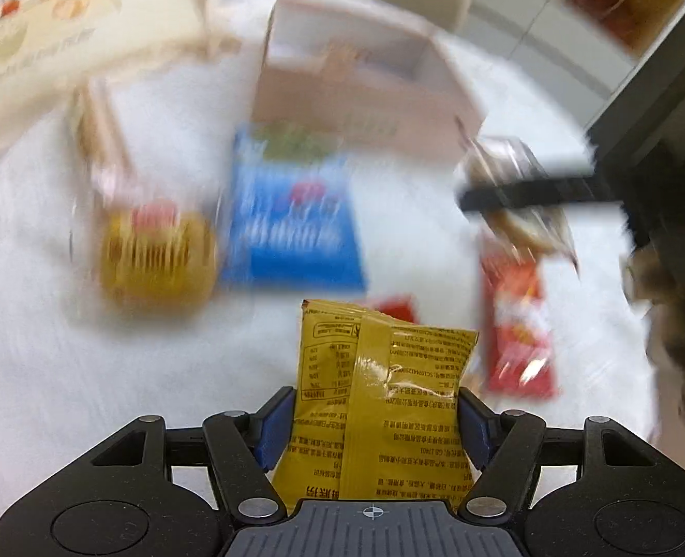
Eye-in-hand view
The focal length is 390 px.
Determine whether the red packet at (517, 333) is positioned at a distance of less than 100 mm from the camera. Nope
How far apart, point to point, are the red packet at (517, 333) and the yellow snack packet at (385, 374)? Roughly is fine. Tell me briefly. That's roughly 178 mm.
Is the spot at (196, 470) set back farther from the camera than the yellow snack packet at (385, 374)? Yep
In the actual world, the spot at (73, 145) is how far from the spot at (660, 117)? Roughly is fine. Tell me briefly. About 3467 mm, straight-line.
